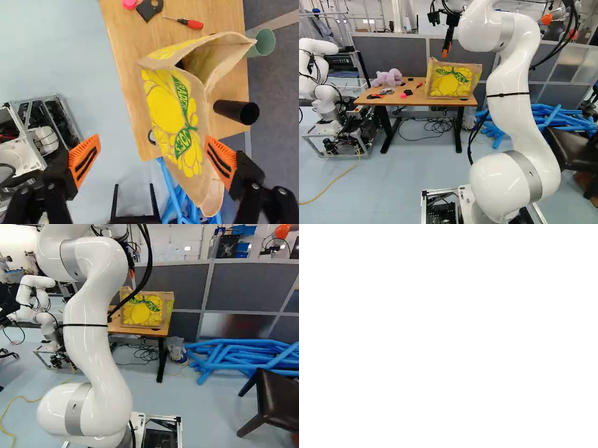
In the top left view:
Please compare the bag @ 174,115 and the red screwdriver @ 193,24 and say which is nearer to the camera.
the bag

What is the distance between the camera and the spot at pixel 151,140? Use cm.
roughly 62.1 cm

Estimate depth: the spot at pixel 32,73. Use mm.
roughly 1085 mm

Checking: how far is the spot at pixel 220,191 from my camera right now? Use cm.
roughly 37.8 cm

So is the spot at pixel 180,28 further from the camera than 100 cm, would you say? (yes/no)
no

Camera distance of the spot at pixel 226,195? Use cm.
roughly 116.5 cm

